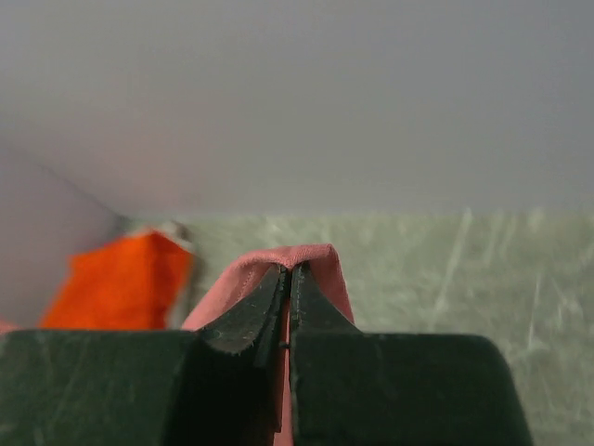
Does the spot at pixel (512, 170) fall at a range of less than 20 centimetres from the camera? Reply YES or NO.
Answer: NO
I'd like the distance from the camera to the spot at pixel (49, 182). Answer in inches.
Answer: about 31.2 inches
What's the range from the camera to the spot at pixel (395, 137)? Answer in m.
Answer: about 0.460 metres
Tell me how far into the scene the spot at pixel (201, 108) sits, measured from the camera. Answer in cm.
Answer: about 48.4 centimetres
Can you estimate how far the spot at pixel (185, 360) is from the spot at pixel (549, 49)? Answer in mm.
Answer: about 398 millimetres
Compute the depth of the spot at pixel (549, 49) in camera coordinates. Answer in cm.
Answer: about 31.7 centimetres
